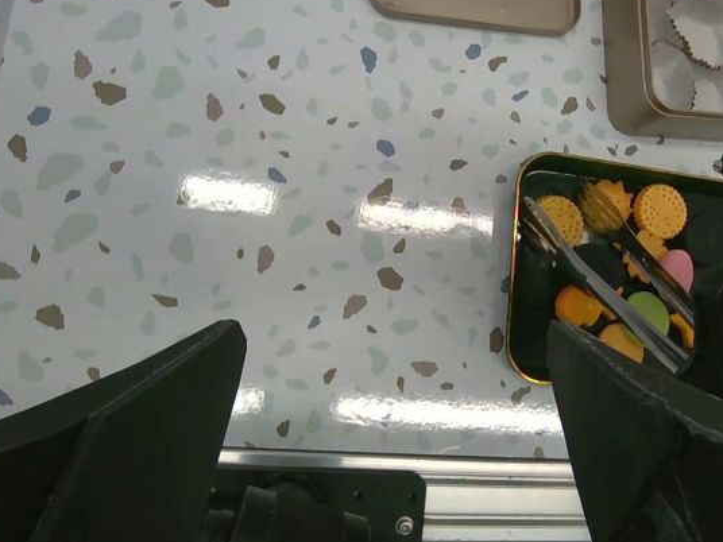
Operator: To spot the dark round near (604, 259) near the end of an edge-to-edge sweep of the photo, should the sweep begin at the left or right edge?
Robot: left
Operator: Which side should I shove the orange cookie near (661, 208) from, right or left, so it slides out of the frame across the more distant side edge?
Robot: right
